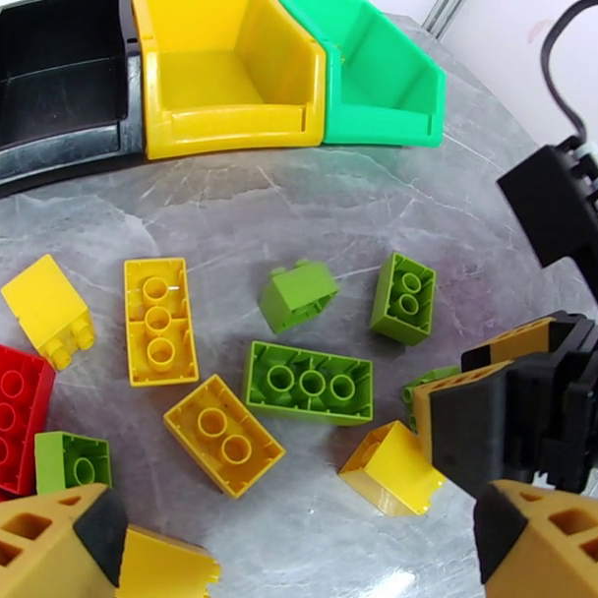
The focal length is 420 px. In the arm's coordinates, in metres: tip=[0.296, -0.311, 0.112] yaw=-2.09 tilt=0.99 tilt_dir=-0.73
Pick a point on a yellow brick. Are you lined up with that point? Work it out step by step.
Yellow brick: pixel (166, 575)
Going straight down, the gripper lands at: (236, 508)
Error right in the picture ≈ -0.033 m
Error up in the picture ≈ -0.033 m
Picture right, in the arm's axes = (cos(yaw), sin(yaw)) = (cos(-2.09), sin(-2.09)) = (-0.496, -0.868)
Picture up, in the arm's axes = (-sin(yaw), cos(yaw)) = (0.868, -0.496)
Move = error right × picture right + error up × picture up = -0.033 × (-0.496, -0.868) + (-0.033) × (0.868, -0.496) = (-0.012, 0.045) m
Goal = tip + move = (0.296, -0.311) + (-0.012, 0.045) = (0.284, -0.266) m
Length of the move = √((-0.012)² + 0.045²) = 0.047 m
Lined up (within 0.02 m)? 0.047 ≥ 0.02, so no
